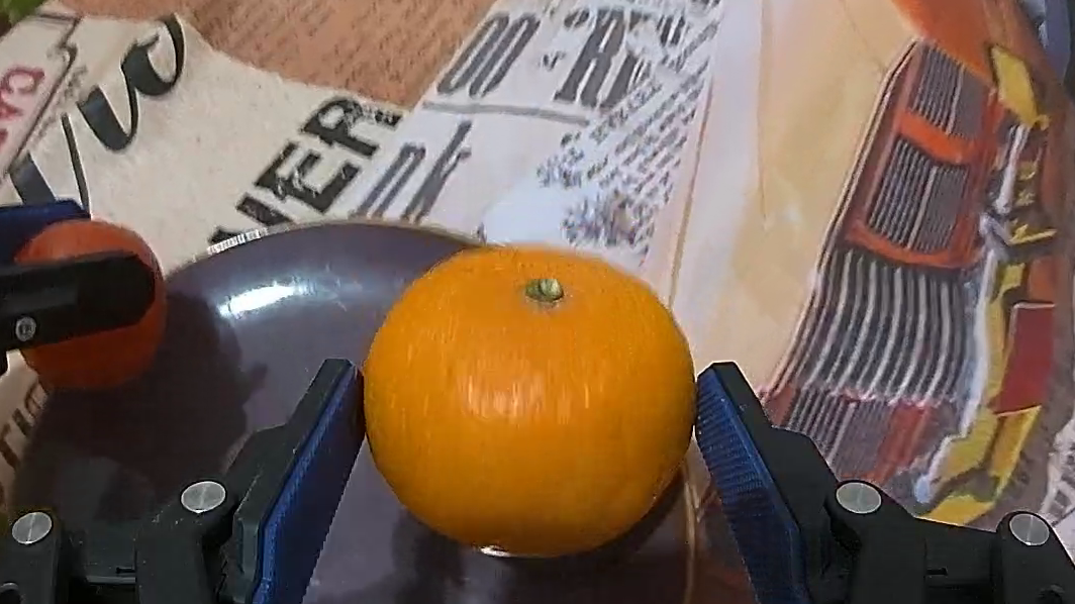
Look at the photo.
<question>Would it be wrong to deny that the big orange at <529, 383> is to the right of the red tomato at <114, 356>, from the camera's perspective?
A. yes
B. no</question>
<answer>A</answer>
<question>Viewed from the camera, which direction does the red tomato at <114, 356> move if it trades places with the big orange at <529, 383>: right or left?
A. left
B. right</question>
<answer>B</answer>
